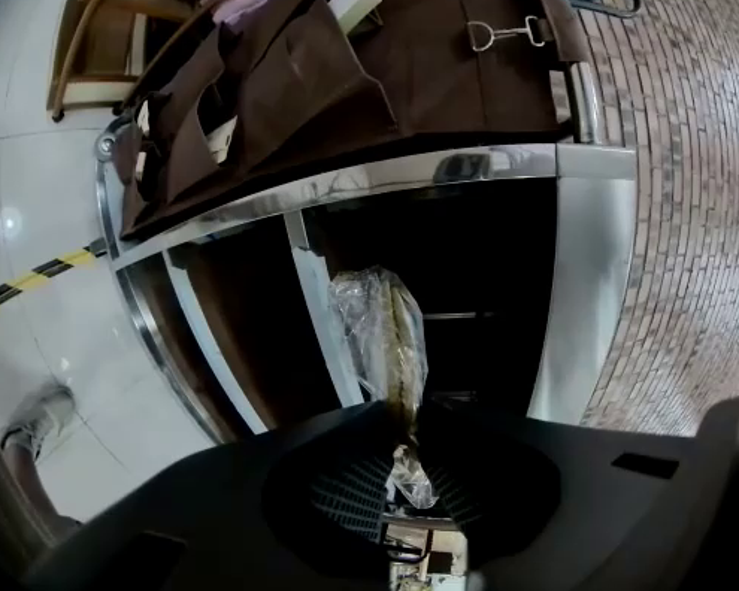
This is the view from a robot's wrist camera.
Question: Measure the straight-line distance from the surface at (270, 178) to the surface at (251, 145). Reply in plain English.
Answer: ~27 mm

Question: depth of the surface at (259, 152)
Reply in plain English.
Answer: The depth is 132 mm.

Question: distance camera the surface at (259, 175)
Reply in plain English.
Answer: 140 mm from the camera.

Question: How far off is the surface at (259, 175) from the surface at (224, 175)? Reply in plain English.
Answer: Roughly 27 mm.

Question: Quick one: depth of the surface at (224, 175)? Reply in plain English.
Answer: Close to 137 mm.

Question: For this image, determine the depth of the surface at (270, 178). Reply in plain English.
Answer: 141 mm or so.

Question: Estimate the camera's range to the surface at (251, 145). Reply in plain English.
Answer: Its depth is about 129 mm.

